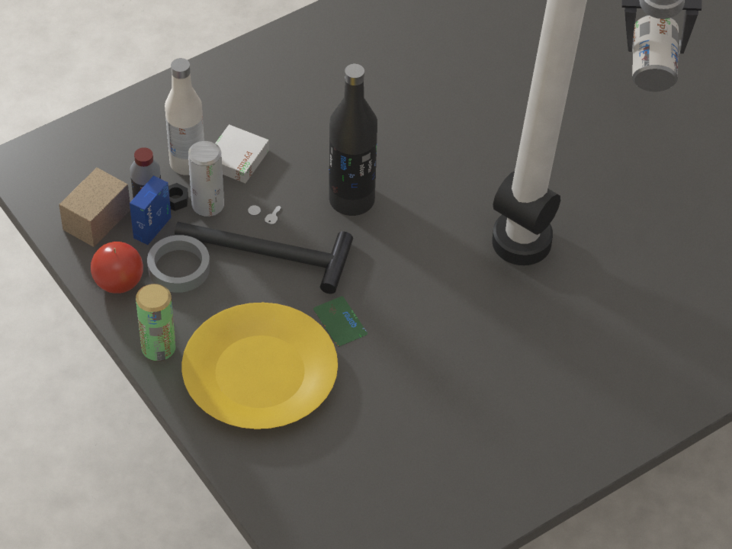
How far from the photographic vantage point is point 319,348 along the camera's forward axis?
10.283 feet

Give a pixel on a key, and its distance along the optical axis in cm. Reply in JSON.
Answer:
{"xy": [272, 216], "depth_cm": 331.3}

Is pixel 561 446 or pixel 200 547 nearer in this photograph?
pixel 561 446

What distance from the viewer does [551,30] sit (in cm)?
292.4

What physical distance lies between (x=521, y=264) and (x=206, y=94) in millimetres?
645

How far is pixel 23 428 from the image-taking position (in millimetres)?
3775

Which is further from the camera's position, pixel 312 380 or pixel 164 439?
pixel 164 439

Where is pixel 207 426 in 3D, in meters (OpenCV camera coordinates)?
(-0.240, 0.230, 3.057)

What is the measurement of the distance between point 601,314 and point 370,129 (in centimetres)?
46.9

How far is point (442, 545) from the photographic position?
2936 millimetres

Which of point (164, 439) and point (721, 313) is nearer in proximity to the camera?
point (721, 313)

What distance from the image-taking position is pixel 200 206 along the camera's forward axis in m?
3.292

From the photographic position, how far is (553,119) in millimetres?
3045

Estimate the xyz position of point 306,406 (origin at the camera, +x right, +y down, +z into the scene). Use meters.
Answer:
(-0.090, 0.199, 3.063)

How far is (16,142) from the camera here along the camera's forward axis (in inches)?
134.19

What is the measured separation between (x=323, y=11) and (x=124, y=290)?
2.384ft

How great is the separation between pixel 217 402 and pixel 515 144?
2.380 feet

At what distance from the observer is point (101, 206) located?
10.627 ft
